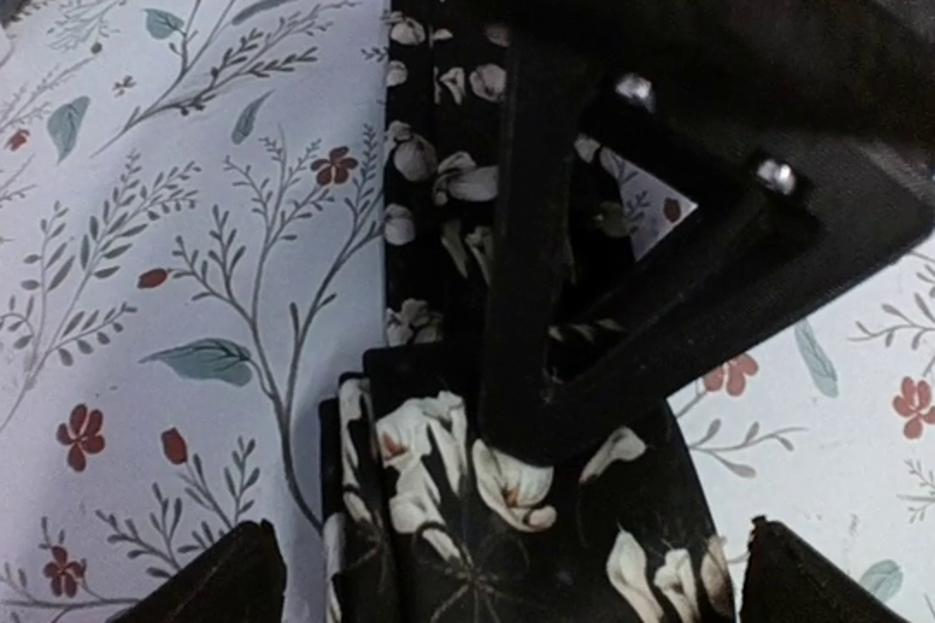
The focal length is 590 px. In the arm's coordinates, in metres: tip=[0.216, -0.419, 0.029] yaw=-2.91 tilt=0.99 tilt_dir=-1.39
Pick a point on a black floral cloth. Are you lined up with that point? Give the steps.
Black floral cloth: at (485, 568)
Spot straight below the gripper: (510, 560)
Offset right in the picture ≈ -0.005 m
Offset up in the picture ≈ -0.002 m
Picture right, in the arm's axes = (cos(yaw), sin(yaw)) = (cos(-2.91), sin(-2.91)) = (-0.973, -0.230)
Picture up, in the arm's axes = (-sin(yaw), cos(yaw)) = (0.230, -0.973)
Move = offset right × picture right + offset up × picture up = -0.005 × (-0.973, -0.230) + (-0.002) × (0.230, -0.973) = (0.004, 0.003) m
New position = tip + move = (0.216, -0.419) + (0.004, 0.003) = (0.220, -0.416) m
Length of the move = √(0.004² + 0.003²) = 0.005 m
Lined up (within 0.02 m)? 0.005 < 0.02, so yes
